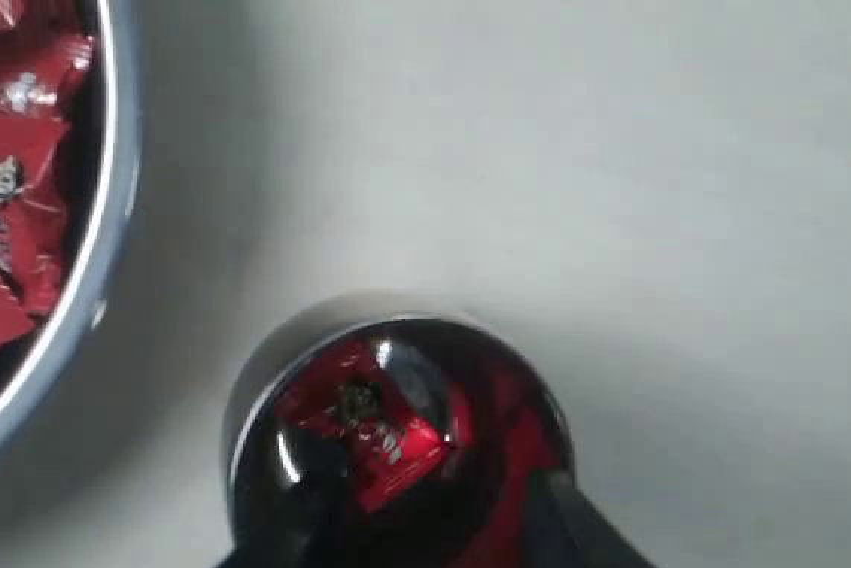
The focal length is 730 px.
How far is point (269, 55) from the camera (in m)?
0.198
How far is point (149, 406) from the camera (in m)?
0.197
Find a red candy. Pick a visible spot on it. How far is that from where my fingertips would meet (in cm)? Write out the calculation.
Where the fingertips would meet: pixel (435, 521), depth ≈ 12.0 cm
Red candy: pixel (15, 212), depth ≈ 15.8 cm
Ahead = object depth − fingertip depth = 15.8 − 12.0 = 3.8 cm
Right of the fingertips ≈ -9.0 cm
Down from the fingertips ≈ -5.6 cm
Distance = √(ahead² + right² + down²) = √(3.8² + (-9.0)² + (-5.6)²) = 11.3 cm
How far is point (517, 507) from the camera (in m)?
0.160
